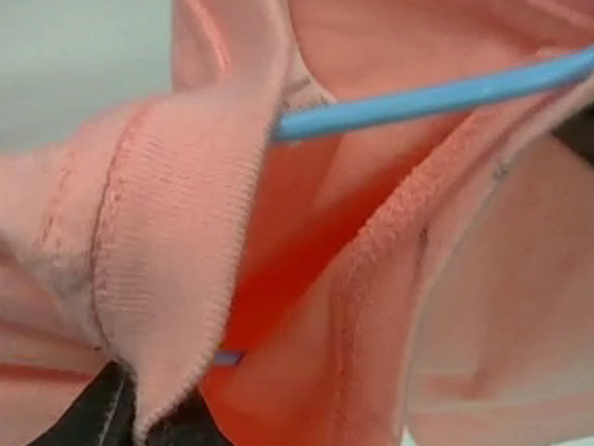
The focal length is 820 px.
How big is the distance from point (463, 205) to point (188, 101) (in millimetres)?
48

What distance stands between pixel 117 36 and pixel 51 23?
0.050 meters

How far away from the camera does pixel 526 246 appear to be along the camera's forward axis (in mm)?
169

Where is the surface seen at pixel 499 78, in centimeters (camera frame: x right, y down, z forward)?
(2.8, -2.0, 12.2)

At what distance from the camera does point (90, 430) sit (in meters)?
0.102

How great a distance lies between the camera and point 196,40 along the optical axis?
150 millimetres

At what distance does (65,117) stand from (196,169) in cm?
49.4

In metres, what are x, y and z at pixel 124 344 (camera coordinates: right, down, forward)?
(-0.024, 0.017, 0.112)

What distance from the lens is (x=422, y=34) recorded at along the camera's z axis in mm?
149

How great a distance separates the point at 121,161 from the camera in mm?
110

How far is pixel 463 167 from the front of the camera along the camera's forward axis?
5.34 inches

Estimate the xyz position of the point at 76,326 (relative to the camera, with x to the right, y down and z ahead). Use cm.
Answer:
(-3.4, 1.6, 12.1)

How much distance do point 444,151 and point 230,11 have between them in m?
0.043

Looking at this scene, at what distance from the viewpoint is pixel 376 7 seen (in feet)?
0.499

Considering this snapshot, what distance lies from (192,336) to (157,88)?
20.34 inches

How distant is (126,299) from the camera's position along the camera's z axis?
0.110 metres

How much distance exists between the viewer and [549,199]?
0.521 ft

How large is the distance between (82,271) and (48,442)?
2.4 cm
